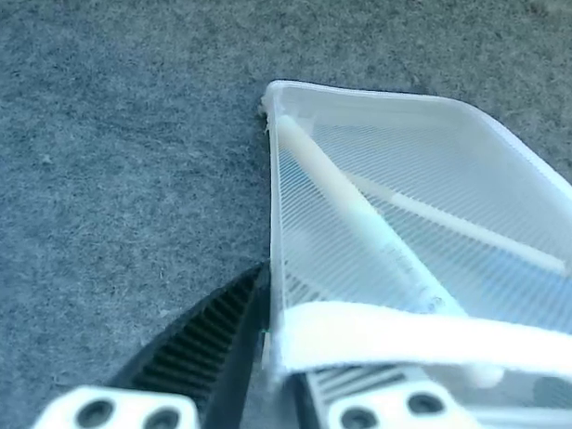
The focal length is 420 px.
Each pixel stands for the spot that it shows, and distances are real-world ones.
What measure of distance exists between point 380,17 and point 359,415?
0.884 ft

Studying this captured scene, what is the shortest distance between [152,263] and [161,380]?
0.570 feet

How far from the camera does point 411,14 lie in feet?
0.923

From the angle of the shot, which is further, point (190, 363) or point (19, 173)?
point (19, 173)

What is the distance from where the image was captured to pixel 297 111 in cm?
25.4

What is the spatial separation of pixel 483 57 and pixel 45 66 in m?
0.283

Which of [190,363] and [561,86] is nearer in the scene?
[190,363]

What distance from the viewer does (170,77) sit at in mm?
268

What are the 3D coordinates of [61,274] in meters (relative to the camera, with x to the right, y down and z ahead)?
(-0.132, 0.035, 0.248)

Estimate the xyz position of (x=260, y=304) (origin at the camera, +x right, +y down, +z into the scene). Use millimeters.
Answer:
(-8, 27, 124)

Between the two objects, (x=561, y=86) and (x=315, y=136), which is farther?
(x=561, y=86)

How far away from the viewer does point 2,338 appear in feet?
0.790

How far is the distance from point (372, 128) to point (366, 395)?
0.201 m

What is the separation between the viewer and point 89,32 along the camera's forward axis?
271 millimetres

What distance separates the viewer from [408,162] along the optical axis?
0.243 m

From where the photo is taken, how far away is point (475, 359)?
0.099 m

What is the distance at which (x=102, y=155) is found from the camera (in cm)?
25.9

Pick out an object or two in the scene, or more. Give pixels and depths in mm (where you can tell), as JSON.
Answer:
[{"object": "thinner stick", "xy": [470, 227]}, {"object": "pouch", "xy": [433, 176], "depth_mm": 239}, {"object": "white pen", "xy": [358, 214]}]
